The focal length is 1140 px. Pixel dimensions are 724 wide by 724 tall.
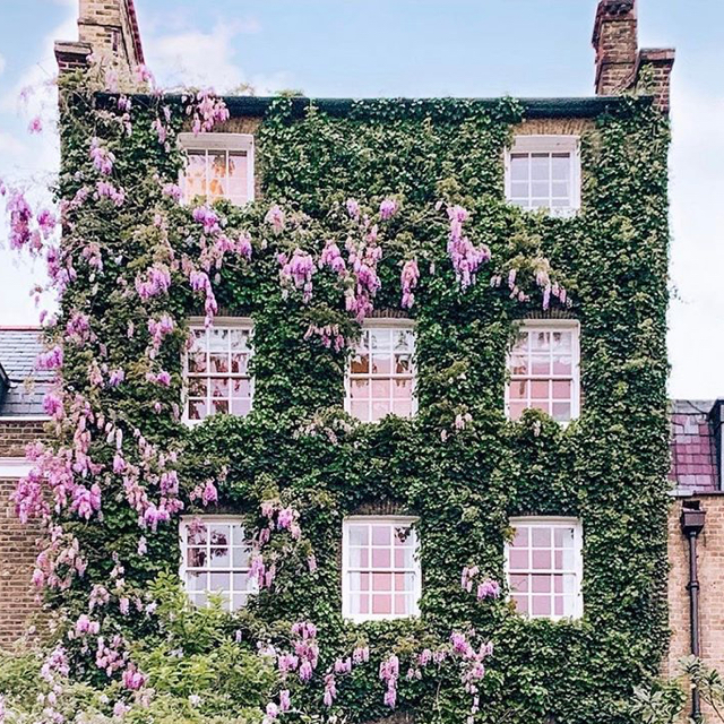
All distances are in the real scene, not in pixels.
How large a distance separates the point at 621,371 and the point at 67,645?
8103 millimetres

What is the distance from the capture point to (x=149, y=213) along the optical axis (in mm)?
15484

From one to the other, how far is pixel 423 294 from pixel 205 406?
336 centimetres

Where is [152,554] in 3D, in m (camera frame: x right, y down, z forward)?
(-2.75, 2.53, 14.90)

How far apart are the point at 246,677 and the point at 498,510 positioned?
12.9 ft

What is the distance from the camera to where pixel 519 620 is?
14.9 m

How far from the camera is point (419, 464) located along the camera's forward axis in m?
15.1

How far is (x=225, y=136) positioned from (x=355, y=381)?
12.8ft

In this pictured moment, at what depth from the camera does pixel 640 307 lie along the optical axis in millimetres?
15430

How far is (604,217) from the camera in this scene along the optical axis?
15.7 m

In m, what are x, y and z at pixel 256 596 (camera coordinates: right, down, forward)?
(-1.39, 3.08, 14.91)

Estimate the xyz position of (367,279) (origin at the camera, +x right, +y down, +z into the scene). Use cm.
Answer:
(7, -110, 1527)

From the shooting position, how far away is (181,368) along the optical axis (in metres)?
15.5

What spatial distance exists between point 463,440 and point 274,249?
3.66 meters

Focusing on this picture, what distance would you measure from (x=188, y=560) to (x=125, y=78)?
6.69 meters

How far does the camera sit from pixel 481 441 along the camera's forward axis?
15.1 m

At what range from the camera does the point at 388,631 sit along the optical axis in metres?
14.8

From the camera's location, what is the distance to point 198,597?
49.7 ft
